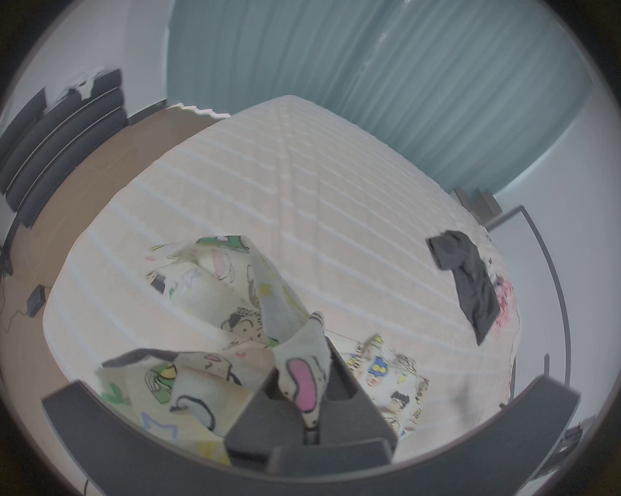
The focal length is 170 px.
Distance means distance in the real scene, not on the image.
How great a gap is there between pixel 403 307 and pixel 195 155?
26.27 inches

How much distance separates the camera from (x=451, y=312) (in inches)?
17.10

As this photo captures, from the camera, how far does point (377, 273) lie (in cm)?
38.5

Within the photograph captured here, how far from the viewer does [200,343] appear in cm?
20.0

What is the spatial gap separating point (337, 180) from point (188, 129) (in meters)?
1.391

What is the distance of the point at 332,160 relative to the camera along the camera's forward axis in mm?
554

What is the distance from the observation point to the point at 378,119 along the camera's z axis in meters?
0.995

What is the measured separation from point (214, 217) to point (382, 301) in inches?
15.86

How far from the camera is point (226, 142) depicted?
42.0 cm

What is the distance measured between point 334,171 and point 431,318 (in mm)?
542

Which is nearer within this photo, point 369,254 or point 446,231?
point 369,254

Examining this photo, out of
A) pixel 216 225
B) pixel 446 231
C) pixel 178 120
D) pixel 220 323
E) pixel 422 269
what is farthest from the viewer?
pixel 178 120

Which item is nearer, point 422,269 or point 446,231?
point 422,269

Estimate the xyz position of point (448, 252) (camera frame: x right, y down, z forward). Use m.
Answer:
(0.503, 0.016, 0.504)

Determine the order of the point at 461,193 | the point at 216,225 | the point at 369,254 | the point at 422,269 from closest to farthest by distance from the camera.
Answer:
the point at 216,225
the point at 369,254
the point at 422,269
the point at 461,193

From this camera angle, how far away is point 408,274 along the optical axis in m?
0.428

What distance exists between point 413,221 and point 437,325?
37.8cm

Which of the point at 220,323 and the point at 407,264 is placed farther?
the point at 407,264

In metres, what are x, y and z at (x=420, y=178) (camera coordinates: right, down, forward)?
(0.675, -0.429, 0.869)

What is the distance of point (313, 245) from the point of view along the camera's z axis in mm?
354

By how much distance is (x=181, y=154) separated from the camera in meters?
0.345

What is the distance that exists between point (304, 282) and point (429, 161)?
1.540 metres

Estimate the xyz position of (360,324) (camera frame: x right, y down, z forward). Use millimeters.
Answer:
(99, 152, 310)
